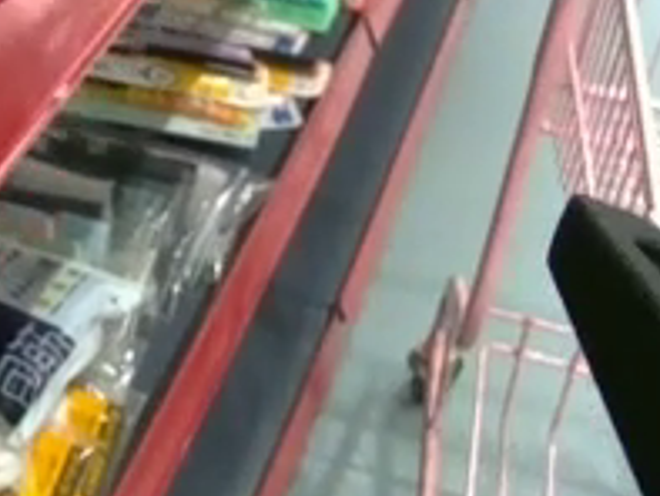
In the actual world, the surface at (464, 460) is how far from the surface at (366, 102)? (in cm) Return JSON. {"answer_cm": 50.6}
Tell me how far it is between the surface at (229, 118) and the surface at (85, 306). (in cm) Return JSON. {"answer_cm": 33.1}
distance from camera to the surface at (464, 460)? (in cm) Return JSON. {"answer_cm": 134.8}
